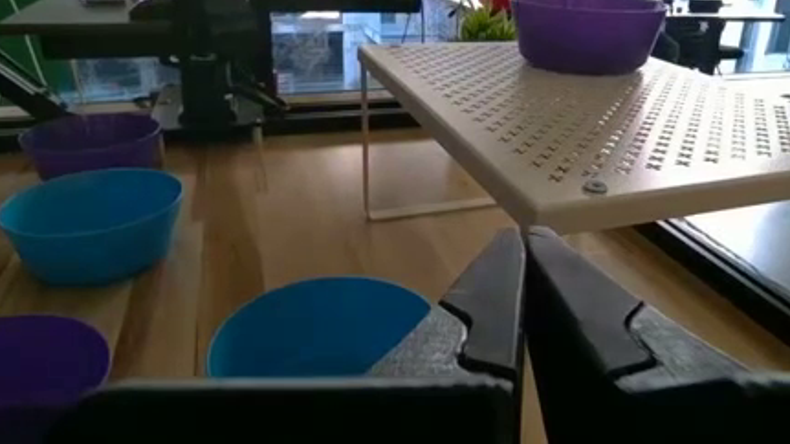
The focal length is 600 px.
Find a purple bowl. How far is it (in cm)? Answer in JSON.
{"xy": [589, 35], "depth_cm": 40.8}
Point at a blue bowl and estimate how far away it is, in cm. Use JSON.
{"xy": [319, 329], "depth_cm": 34.4}
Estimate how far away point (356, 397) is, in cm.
3.4
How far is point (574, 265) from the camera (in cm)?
8.7
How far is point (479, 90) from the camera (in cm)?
36.1
